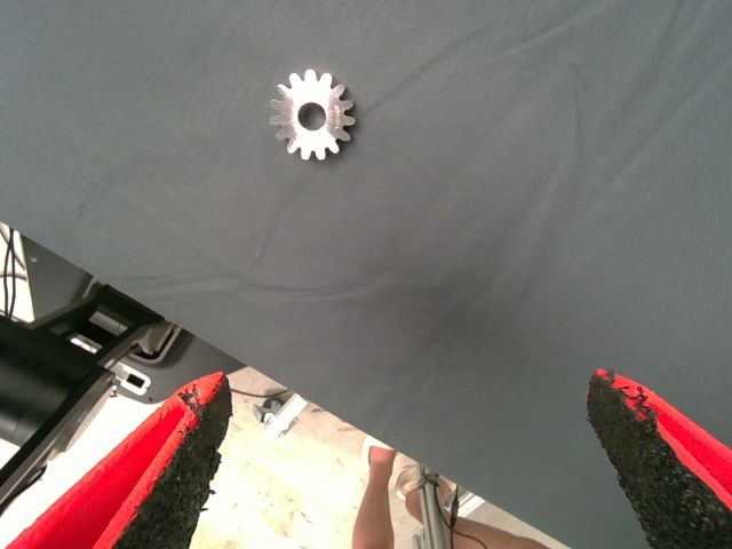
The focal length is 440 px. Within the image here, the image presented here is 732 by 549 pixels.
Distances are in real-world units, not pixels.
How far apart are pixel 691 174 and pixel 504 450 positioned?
26.3 centimetres

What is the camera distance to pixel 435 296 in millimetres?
331

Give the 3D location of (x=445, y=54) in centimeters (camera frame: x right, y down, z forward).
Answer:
(4.4, -12.9, 26.4)

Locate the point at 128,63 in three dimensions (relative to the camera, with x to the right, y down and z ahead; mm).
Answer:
(-149, -125, 266)

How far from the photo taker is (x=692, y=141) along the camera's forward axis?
28.3 centimetres

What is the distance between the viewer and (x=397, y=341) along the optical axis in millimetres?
347

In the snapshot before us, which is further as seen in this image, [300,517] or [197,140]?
[300,517]

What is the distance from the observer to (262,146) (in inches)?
11.23

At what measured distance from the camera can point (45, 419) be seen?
0.507m

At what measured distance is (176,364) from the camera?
37.78 inches

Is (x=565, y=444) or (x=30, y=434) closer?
(x=565, y=444)

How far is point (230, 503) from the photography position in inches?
58.69

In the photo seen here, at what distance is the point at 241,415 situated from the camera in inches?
54.31

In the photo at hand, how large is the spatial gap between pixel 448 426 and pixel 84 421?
477 mm

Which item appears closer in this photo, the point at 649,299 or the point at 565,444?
the point at 649,299

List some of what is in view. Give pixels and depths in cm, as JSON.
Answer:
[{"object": "larger gear", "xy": [312, 113], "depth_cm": 27.7}]

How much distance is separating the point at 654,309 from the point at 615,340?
0.036 metres

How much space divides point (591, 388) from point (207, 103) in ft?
0.879
